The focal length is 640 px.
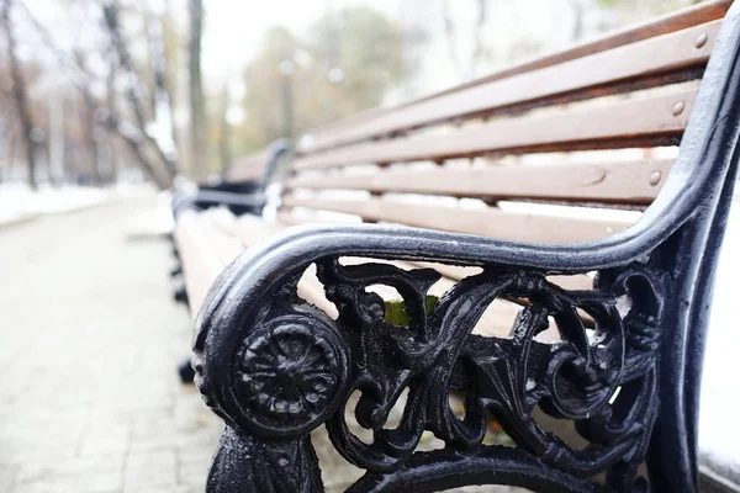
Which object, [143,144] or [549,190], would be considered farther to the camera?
[143,144]

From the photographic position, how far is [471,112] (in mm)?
2064

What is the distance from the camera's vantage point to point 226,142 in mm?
32219

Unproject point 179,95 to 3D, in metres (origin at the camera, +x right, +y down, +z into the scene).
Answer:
(-7.35, -5.82, 24.86)

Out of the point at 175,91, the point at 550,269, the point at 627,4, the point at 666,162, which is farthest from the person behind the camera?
the point at 175,91

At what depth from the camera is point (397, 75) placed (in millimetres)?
31609

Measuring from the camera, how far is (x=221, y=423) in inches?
94.2

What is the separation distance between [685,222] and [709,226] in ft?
0.26

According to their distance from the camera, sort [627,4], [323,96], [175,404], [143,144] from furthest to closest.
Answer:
[323,96] → [143,144] → [627,4] → [175,404]

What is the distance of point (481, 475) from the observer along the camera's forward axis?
1.09 meters

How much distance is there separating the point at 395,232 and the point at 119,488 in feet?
4.69

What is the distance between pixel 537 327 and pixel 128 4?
1374 centimetres

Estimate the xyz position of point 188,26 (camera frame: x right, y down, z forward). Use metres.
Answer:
(-2.98, -3.61, 10.56)

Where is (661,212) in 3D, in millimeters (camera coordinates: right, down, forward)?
(504, -59, 1114)

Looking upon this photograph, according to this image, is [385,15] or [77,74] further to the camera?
[385,15]

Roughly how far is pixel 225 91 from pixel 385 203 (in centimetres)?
3268

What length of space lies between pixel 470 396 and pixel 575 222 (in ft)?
1.72

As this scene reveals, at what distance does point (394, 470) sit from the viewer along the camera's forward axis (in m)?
1.01

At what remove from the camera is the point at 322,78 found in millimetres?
32438

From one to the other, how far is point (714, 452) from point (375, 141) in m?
2.06

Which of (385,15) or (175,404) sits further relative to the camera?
(385,15)

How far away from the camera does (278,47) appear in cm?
3506

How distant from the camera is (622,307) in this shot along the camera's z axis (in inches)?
48.3
